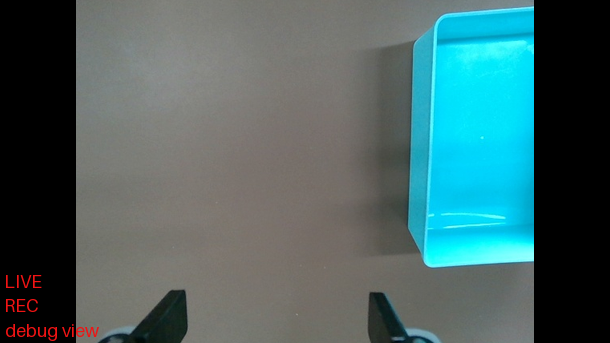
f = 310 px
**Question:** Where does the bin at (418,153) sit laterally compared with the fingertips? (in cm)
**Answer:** 18.5 cm right.

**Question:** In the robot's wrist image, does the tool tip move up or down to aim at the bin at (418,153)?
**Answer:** Up.

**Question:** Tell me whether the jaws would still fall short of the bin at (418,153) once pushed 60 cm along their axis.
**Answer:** No.

